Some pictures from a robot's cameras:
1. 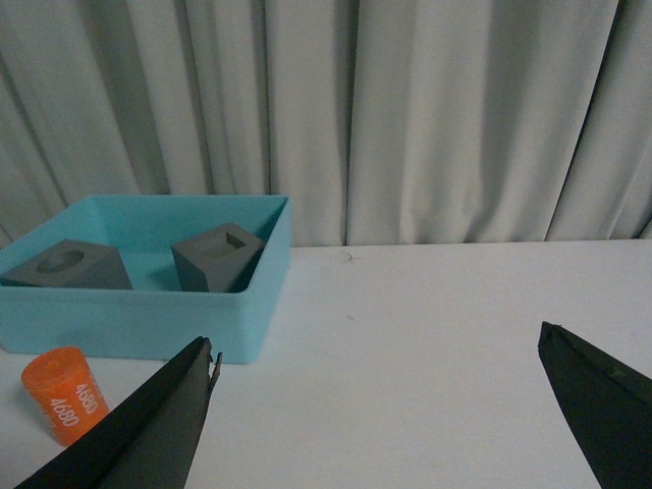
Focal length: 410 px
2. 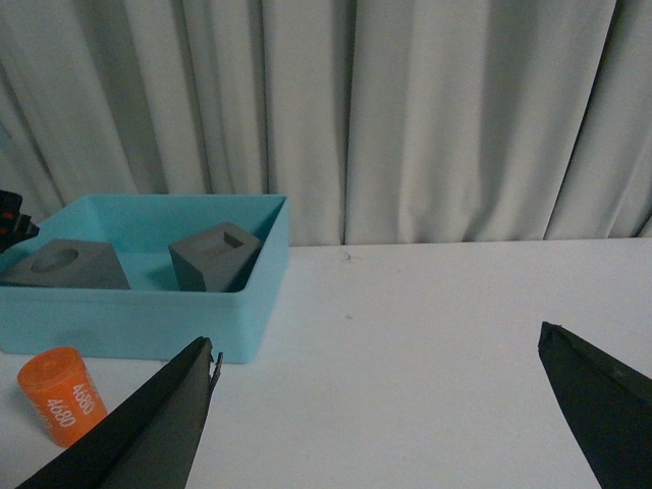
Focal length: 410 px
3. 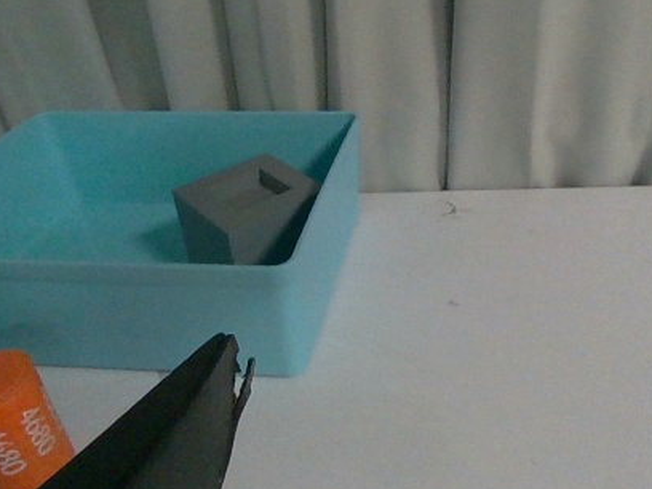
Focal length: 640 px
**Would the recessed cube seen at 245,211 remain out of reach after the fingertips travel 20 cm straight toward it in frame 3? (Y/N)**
Y

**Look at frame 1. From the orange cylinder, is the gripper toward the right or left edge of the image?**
Right

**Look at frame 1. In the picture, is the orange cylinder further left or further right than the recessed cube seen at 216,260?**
Left

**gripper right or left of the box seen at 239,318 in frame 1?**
Right

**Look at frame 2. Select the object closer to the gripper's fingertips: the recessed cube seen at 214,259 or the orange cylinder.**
The orange cylinder

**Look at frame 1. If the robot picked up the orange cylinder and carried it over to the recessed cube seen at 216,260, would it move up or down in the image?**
Up

